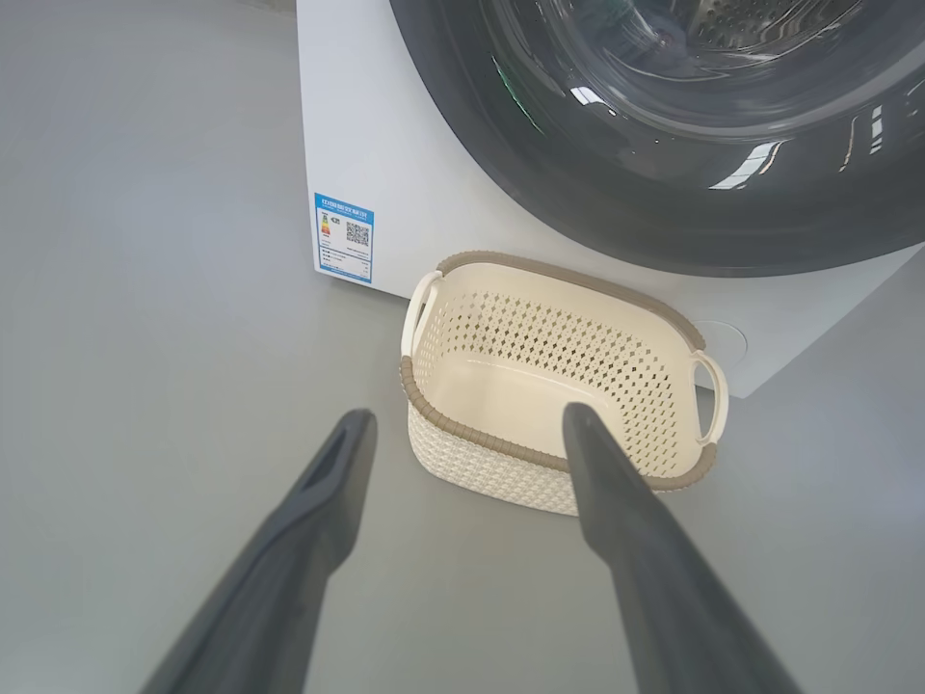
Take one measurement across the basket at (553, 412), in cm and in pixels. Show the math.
Real span: about 23.4 cm
Opposite edges: (527, 505), (591, 278)
Span in the image = sqrt((591 - 527)^2 + (505 - 278)^2) = 236 px
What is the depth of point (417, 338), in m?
0.396
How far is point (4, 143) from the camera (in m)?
0.597
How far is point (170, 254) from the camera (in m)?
0.550
